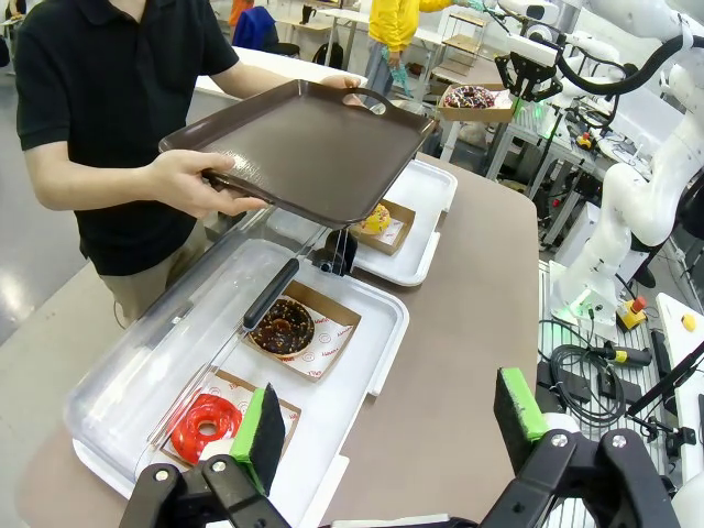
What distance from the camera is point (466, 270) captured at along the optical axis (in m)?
0.763

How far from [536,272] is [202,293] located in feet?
2.216

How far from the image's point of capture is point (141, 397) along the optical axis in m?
0.445

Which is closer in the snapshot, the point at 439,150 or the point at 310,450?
the point at 310,450

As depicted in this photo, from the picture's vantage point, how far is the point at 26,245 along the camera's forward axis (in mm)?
1572

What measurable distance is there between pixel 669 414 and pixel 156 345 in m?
1.162

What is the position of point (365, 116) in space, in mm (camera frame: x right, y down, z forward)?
(27, -286, 706)

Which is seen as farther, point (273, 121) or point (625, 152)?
point (625, 152)

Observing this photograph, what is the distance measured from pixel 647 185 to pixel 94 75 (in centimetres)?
106.9

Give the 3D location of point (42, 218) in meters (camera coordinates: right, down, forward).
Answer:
(-1.706, -0.284, 1.721)

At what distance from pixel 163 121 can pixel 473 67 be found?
2.513 metres

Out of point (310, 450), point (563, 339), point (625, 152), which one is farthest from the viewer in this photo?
point (625, 152)

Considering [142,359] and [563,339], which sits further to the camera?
[563,339]

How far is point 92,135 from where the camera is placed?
476mm

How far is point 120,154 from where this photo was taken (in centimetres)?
53.0

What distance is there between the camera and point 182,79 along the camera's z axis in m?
0.568

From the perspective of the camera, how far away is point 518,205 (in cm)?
100.1

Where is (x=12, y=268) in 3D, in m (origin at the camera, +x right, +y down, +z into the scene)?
(-1.668, -0.005, 1.454)

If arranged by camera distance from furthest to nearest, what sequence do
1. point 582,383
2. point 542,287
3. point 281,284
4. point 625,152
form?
1. point 625,152
2. point 542,287
3. point 582,383
4. point 281,284

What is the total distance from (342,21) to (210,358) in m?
3.942

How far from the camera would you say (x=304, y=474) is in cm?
42.3

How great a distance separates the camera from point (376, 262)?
70.1 cm

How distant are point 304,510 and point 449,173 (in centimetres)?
89.2
